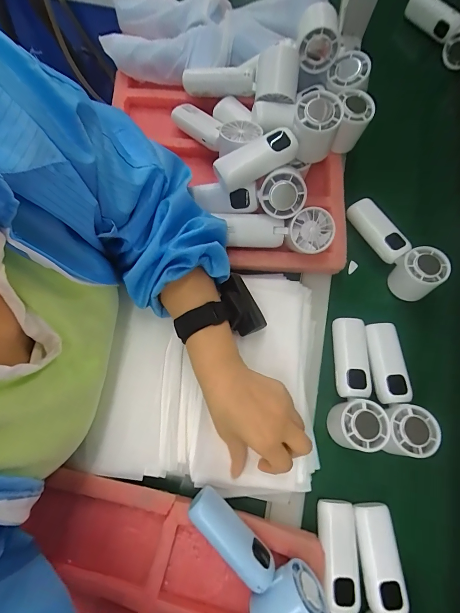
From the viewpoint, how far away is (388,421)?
34.8cm

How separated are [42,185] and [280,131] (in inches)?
10.45

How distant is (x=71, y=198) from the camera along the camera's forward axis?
8.93 inches

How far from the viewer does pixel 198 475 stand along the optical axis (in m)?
0.354

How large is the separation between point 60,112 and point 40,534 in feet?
1.326

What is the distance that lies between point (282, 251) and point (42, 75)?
0.953 ft

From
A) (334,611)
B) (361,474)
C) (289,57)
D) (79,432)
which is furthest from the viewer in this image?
(361,474)

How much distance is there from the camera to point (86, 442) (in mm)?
355

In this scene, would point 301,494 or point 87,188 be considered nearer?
point 87,188

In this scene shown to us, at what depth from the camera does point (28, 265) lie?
0.227m

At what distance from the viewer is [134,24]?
17.68 inches

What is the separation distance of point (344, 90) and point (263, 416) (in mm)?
433

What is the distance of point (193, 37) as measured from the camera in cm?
43.6

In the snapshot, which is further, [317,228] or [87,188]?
[317,228]

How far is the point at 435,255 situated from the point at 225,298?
0.886 ft

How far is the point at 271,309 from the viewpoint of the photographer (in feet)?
1.333

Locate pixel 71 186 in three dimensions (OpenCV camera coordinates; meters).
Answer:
(-0.112, -0.085, 0.222)

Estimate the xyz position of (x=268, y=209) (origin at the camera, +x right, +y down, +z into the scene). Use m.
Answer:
(0.046, -0.116, 0.376)

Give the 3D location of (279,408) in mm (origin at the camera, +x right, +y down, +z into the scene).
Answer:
(50, 104, 321)

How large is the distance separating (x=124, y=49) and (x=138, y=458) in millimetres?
526

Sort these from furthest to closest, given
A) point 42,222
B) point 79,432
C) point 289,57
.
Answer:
point 289,57 → point 79,432 → point 42,222

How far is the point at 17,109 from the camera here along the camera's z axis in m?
0.183

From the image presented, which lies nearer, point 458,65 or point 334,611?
point 334,611
